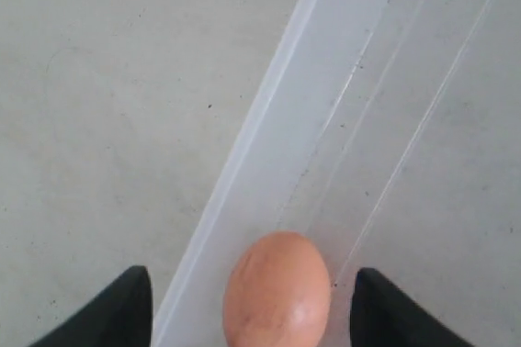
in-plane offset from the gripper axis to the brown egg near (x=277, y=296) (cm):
right: 0.9 and down: 2.9
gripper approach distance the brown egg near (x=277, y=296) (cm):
4.2
